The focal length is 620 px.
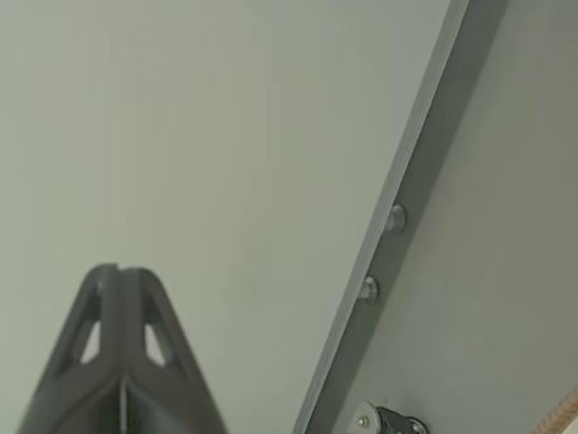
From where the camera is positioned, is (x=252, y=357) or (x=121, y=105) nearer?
(x=121, y=105)

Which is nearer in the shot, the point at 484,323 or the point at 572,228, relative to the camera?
the point at 572,228

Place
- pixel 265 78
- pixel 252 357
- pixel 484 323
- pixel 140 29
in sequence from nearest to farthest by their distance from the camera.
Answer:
pixel 140 29
pixel 265 78
pixel 484 323
pixel 252 357

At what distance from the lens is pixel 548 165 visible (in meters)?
0.68

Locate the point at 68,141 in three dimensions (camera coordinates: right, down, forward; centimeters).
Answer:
(-22.5, -8.0, 61.5)

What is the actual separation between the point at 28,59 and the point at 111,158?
13.6 cm

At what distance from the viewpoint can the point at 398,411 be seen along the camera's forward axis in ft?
2.84

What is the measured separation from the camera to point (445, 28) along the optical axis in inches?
27.67

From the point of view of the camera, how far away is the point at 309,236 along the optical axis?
78.2 cm

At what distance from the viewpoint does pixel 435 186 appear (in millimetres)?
828

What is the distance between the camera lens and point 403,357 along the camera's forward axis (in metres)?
0.86

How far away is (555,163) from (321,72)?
9.15 inches

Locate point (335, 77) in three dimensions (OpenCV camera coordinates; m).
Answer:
(0.045, -0.144, 0.686)

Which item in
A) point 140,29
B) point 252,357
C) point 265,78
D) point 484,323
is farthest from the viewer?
point 252,357

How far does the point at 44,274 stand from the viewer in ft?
2.23

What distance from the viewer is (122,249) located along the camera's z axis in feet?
2.30

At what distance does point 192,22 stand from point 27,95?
178 mm

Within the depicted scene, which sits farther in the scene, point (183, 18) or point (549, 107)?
point (549, 107)

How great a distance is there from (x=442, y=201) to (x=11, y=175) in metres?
0.51

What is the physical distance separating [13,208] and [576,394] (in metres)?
0.52

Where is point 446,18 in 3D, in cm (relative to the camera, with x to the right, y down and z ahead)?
(15.2, -20.0, 69.7)

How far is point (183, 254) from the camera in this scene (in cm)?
73.4

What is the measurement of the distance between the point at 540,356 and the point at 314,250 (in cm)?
25.4
